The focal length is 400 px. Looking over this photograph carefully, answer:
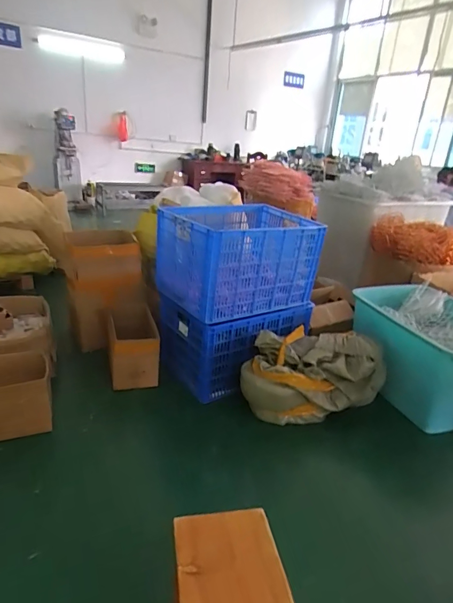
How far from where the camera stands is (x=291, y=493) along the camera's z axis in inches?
56.72

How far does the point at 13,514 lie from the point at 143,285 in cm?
107.2

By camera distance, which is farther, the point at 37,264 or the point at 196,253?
the point at 37,264

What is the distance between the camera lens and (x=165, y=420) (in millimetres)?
1575

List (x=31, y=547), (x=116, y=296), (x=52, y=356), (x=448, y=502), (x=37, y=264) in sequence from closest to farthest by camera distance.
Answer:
(x=31, y=547), (x=448, y=502), (x=52, y=356), (x=116, y=296), (x=37, y=264)

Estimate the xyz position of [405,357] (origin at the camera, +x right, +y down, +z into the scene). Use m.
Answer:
(0.723, 0.228, 1.612)

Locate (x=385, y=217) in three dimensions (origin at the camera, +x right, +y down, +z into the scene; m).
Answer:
(1.008, -0.533, 2.526)

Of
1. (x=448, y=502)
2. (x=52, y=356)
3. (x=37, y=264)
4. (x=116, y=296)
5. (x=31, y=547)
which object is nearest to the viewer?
(x=31, y=547)

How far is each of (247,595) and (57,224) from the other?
7.301 feet

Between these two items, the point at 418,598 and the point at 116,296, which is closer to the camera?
the point at 418,598

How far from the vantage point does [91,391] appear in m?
1.755

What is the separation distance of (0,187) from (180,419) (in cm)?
165.8

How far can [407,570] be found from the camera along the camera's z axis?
3.917 feet

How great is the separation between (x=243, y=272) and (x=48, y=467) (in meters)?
1.006

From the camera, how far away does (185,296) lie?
1.766 metres

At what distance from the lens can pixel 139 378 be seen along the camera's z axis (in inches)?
69.88

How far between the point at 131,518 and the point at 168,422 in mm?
387

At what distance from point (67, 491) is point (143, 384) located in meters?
0.561

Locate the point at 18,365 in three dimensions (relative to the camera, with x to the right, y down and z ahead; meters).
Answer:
(-0.754, 0.231, 1.444)

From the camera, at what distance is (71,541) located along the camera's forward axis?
45.08 inches

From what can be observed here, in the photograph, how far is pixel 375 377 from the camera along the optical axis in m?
1.635

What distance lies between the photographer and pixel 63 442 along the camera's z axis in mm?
1419
